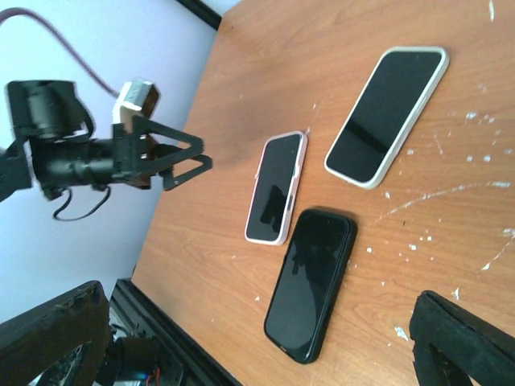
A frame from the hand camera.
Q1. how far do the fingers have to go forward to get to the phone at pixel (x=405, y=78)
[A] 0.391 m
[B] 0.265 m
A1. [B] 0.265 m

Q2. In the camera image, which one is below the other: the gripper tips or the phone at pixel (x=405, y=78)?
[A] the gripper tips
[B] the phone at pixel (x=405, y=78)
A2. [A] the gripper tips

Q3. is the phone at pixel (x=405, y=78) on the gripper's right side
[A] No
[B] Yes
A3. [B] Yes

